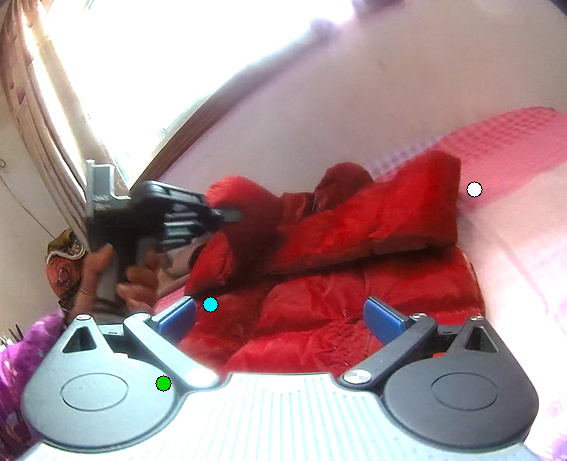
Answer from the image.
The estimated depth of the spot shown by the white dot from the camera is 273 millimeters.
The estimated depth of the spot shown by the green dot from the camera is 50 millimeters.
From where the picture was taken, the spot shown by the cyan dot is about 368 millimeters away.
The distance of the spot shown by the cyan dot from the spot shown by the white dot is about 395 millimeters.
